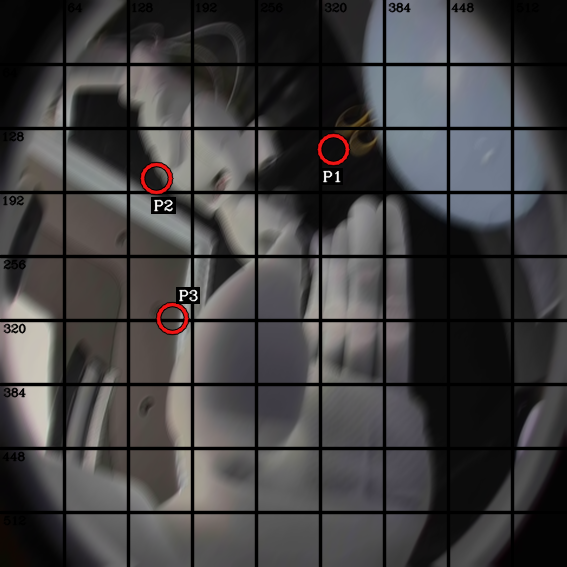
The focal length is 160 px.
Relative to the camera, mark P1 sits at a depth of 81.5 cm.
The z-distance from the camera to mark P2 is 103.5 cm.
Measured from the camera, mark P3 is 114.9 cm away.
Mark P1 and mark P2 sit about 144.5 cm from each other.
